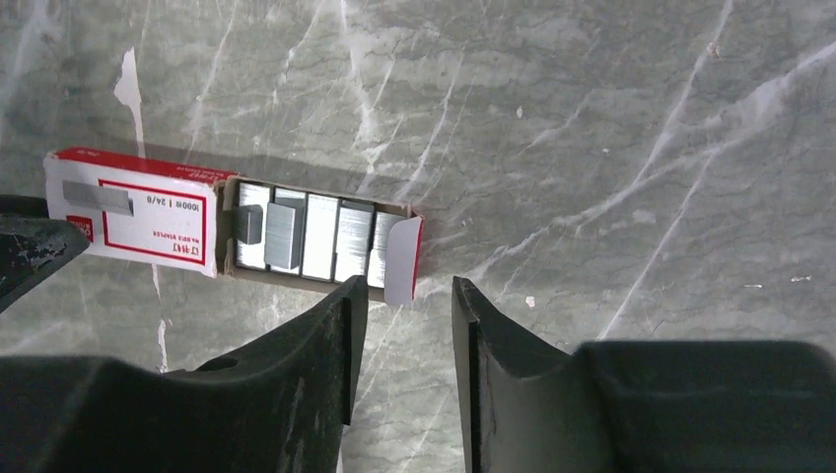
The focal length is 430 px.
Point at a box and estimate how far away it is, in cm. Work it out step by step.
Pixel: (161, 212)
Edge pixels: (46, 195), (418, 256)
Span in the image = √((418 - 46)² + (256 - 195)²) = 377 px
True span ≈ 14.4 cm
Depth = focal length · true span / span in the image = 430 · 14.4 / 377 = 16.4 cm
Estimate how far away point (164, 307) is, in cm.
19.0
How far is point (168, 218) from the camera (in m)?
0.16
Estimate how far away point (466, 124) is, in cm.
15.8
